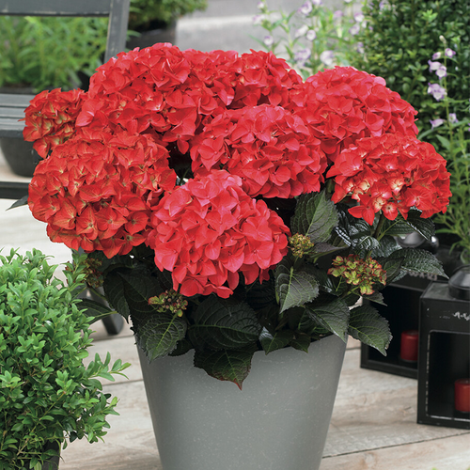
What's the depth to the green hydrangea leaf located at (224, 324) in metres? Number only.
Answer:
1.30
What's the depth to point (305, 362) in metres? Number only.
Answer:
1.36
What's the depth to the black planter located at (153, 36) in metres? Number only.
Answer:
4.07
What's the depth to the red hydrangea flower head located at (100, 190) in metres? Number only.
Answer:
1.22
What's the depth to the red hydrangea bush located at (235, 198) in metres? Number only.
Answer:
1.19
